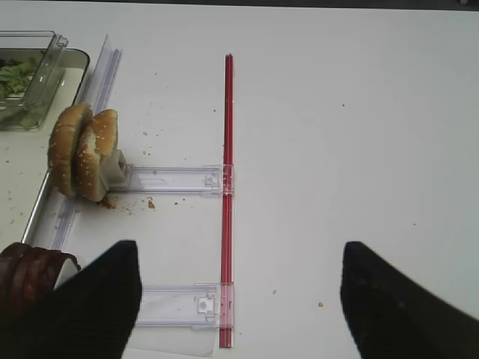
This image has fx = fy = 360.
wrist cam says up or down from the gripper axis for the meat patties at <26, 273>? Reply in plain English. From the wrist cam's viewpoint, getting the tool on the meat patties at <26, 273> means going down.
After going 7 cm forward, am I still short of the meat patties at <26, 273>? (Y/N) Y
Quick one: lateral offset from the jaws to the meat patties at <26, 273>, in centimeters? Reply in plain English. The side-to-side move that centers the gripper on the meat patties at <26, 273> is 15.8 cm left.
